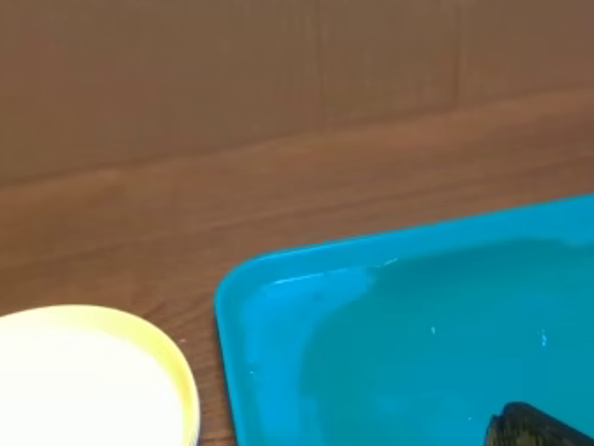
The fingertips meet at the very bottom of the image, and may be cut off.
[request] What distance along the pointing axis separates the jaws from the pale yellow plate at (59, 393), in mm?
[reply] about 182mm
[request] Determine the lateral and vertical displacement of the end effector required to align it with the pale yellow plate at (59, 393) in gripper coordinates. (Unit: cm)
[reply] 8.9cm left, 16.0cm down
